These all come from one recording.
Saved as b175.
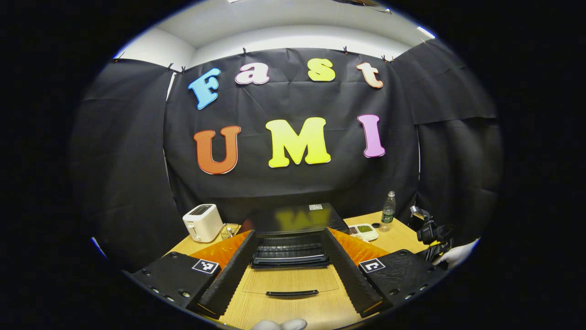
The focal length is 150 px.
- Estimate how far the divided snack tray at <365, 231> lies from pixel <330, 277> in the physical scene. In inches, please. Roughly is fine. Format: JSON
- {"answer_in": 12}
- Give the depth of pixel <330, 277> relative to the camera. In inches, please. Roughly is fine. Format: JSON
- {"answer_in": 13}
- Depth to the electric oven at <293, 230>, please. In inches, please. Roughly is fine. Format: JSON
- {"answer_in": 14}
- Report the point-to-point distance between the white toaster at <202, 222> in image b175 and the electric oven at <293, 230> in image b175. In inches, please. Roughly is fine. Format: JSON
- {"answer_in": 16}
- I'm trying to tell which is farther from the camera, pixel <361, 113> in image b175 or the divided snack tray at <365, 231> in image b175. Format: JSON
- {"answer": "pixel <361, 113> in image b175"}
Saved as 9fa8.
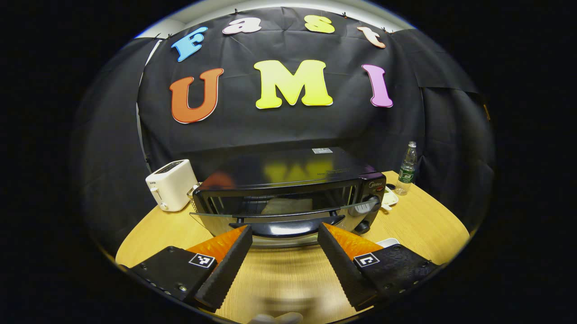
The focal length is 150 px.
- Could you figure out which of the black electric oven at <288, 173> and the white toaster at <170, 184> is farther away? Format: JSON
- {"answer": "white toaster"}
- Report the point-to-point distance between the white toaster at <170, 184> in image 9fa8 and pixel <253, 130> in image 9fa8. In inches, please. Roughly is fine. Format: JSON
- {"answer_in": 15}
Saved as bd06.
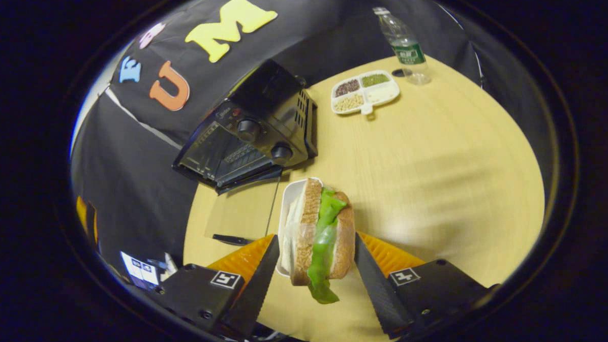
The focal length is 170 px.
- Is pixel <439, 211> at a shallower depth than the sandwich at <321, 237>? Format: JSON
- {"answer": false}
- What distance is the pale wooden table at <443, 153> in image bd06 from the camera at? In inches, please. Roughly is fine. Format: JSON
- {"answer_in": 6}
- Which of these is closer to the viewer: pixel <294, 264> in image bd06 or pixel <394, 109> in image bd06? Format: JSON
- {"answer": "pixel <294, 264> in image bd06"}
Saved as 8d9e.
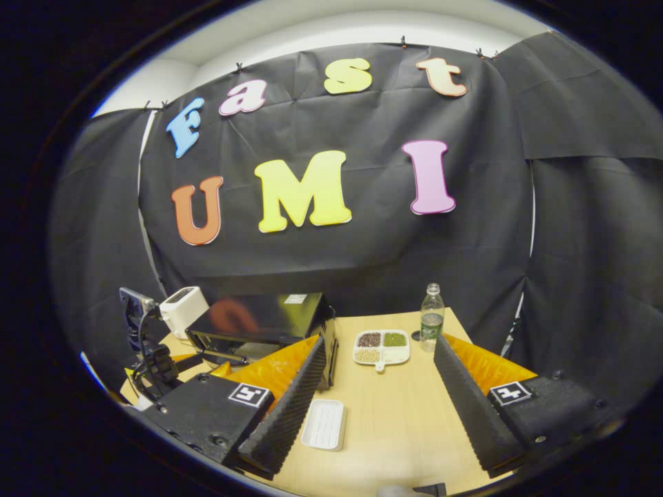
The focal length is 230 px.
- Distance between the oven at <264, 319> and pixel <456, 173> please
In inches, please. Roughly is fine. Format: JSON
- {"answer_in": 30}
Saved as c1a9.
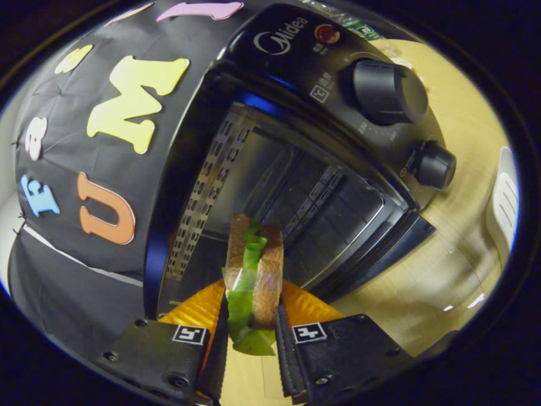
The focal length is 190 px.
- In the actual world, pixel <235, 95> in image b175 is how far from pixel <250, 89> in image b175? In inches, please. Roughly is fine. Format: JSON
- {"answer_in": 4}
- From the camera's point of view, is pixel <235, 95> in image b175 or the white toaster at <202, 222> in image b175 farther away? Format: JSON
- {"answer": "pixel <235, 95> in image b175"}
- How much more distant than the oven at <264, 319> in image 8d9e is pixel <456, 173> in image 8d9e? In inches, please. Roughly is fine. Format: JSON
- {"answer_in": 6}
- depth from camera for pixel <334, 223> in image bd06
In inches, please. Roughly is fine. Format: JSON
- {"answer_in": 5}
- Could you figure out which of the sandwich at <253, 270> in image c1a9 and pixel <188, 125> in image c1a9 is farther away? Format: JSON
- {"answer": "sandwich at <253, 270> in image c1a9"}
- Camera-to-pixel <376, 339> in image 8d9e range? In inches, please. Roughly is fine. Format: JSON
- {"answer_in": 23}
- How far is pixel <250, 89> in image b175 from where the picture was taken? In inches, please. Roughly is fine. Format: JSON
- {"answer_in": 30}
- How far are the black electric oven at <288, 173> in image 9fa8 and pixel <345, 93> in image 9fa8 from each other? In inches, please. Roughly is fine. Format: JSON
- {"answer_in": 22}
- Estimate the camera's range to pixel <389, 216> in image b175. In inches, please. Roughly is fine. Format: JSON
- {"answer_in": 19}
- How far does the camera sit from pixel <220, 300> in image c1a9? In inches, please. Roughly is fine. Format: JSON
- {"answer_in": 4}
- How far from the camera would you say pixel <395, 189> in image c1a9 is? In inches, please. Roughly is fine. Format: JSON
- {"answer_in": 4}
